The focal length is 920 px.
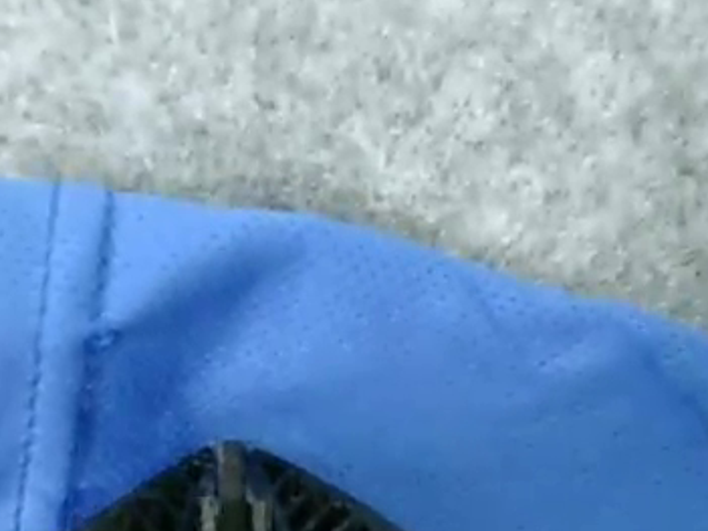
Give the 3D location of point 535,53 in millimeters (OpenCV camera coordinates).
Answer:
(22, -25, 114)

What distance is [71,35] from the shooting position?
0.108m

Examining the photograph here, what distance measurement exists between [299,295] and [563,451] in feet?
0.131

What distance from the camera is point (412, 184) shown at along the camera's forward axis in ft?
0.375

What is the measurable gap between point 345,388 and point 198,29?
4.7 centimetres

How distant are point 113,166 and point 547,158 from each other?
5.3 centimetres

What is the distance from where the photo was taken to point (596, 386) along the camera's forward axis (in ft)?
0.386

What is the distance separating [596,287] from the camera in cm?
11.8

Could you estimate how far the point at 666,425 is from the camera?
4.71 inches

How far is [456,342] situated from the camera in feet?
0.376

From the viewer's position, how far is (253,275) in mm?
110

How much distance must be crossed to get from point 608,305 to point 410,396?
1.05 inches

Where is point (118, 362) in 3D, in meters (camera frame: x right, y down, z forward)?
(-0.029, 0.012, 0.110)

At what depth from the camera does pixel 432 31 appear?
0.112 metres

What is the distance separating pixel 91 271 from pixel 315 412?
33 mm

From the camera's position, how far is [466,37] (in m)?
0.113

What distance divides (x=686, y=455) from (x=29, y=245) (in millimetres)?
87

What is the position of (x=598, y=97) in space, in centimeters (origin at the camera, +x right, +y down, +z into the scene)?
(2.9, -2.0, 11.5)
